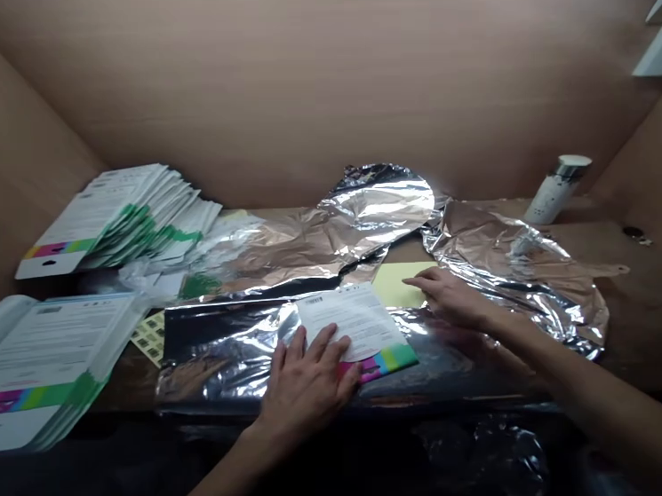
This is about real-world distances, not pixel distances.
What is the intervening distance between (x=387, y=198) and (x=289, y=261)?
1.011 feet

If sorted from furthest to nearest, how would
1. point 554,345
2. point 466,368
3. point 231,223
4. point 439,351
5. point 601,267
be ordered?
point 231,223 → point 601,267 → point 439,351 → point 466,368 → point 554,345

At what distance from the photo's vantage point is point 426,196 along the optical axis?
614 mm

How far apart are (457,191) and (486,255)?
0.282 m

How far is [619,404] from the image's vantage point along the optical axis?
0.681ft

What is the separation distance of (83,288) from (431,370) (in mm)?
639

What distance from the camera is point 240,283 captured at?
0.547m

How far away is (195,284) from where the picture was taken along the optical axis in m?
0.568

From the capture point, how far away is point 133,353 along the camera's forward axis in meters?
0.469

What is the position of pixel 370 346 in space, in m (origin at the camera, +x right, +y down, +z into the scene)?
(0.060, 0.192, 0.399)

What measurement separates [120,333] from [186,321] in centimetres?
9.6

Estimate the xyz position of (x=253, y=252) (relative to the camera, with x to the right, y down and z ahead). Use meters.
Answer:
(-0.160, 0.015, 0.640)

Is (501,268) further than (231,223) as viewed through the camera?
No

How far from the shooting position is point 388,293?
1.584ft

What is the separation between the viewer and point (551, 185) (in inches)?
20.05

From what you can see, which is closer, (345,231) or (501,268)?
(501,268)

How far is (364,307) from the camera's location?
0.456 metres

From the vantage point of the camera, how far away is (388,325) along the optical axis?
423 millimetres

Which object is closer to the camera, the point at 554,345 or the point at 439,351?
the point at 554,345

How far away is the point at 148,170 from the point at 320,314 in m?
0.526

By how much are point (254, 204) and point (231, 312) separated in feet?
1.308

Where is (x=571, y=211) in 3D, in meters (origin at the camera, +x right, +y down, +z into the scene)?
(0.584, -0.120, 0.594)

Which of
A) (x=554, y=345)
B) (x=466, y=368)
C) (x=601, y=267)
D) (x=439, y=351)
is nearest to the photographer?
(x=554, y=345)
